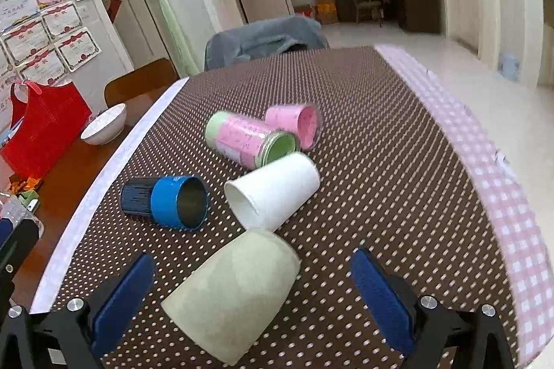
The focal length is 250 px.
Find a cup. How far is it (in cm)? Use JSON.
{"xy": [269, 194], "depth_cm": 23.4}
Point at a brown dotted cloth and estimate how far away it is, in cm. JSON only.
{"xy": [396, 192], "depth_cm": 25.5}
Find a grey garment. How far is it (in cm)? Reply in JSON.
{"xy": [262, 38], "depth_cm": 87.0}
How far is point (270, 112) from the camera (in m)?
0.348
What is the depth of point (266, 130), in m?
0.296
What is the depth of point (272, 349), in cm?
18.1
